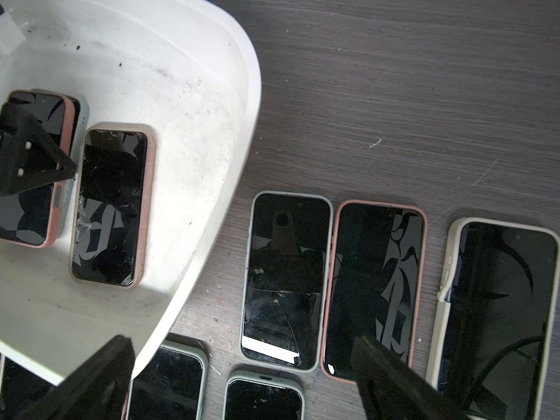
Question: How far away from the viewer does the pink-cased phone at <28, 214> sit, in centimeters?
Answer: approx. 21.0 cm

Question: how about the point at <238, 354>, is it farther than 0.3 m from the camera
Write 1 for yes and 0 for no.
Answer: 0

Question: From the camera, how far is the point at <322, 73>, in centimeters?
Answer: approx. 22.9 cm

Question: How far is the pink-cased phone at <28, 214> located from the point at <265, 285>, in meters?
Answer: approx. 0.251 m

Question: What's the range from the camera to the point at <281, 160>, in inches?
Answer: approx. 9.0 in

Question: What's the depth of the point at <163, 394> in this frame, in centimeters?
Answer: approx. 21.8 cm

